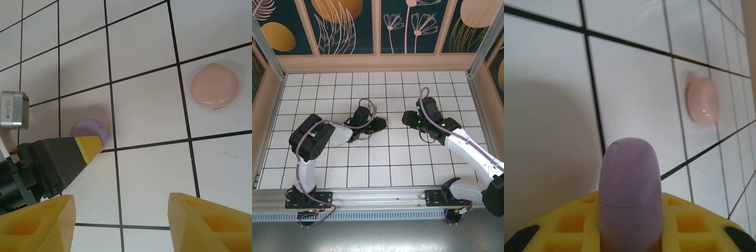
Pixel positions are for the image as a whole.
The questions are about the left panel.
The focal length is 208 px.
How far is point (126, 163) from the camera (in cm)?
27.8
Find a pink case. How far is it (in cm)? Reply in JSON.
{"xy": [214, 85], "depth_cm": 22.7}
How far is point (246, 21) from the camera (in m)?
0.240
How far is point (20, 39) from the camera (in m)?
0.430
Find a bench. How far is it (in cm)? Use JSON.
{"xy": [154, 178], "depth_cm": 25.9}
